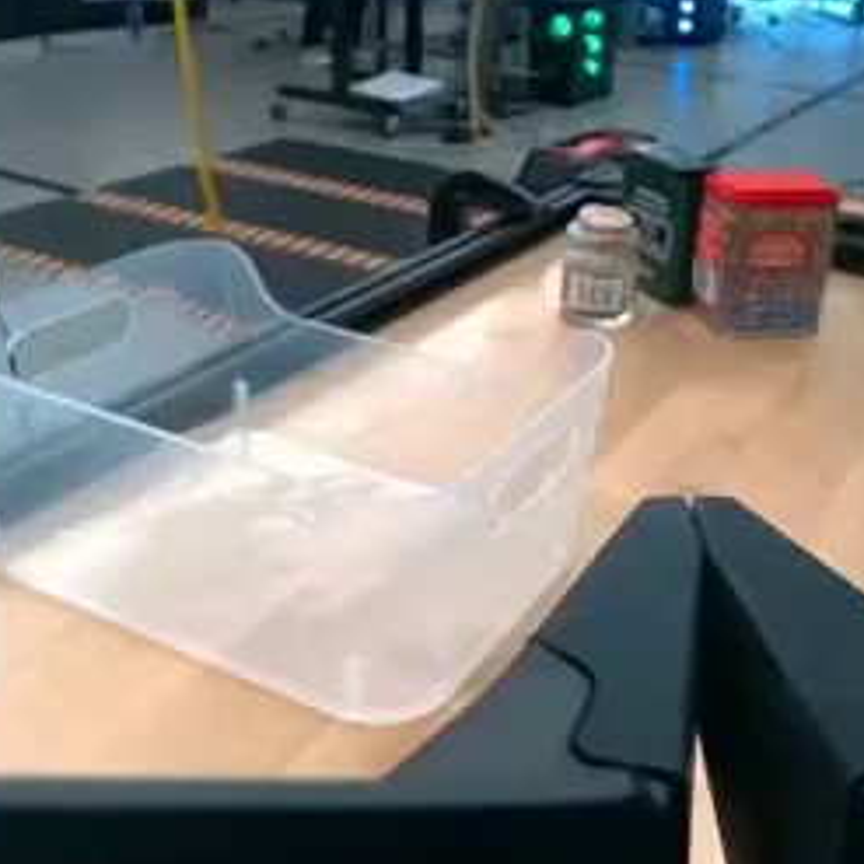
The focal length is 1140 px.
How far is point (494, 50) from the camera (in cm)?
473.7
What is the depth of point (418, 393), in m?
0.481
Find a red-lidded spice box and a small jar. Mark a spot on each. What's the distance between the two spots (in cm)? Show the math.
Red-lidded spice box: pixel (771, 204), depth: about 58.7 cm
Small jar: pixel (603, 236), depth: about 59.5 cm
Offset across the image: about 8.8 cm
Depth offset = 59.5 - 58.7 = 0.8 cm
Total distance = sqrt(offset across the image^2 + depth offset^2) = sqrt(8.8^2 + 0.8^2) = 8.8 cm
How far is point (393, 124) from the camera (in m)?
4.464
